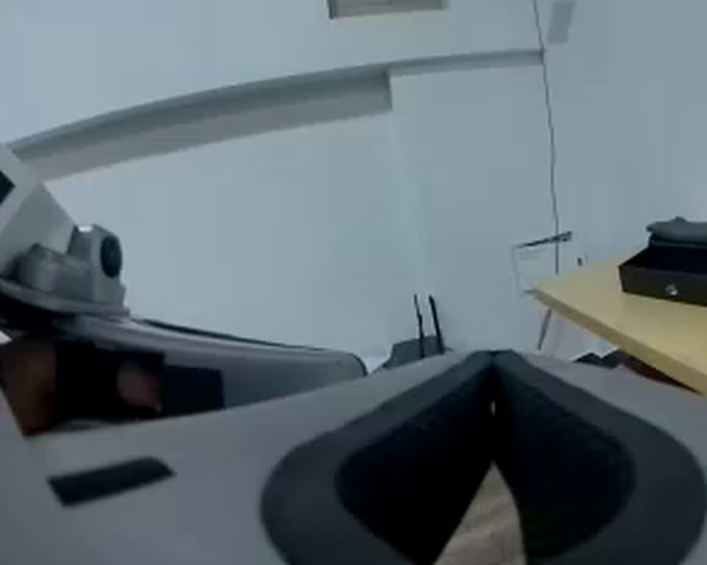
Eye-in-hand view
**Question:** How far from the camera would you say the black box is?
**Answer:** Roughly 0.49m.

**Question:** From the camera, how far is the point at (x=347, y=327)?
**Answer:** It's 1.50m away.

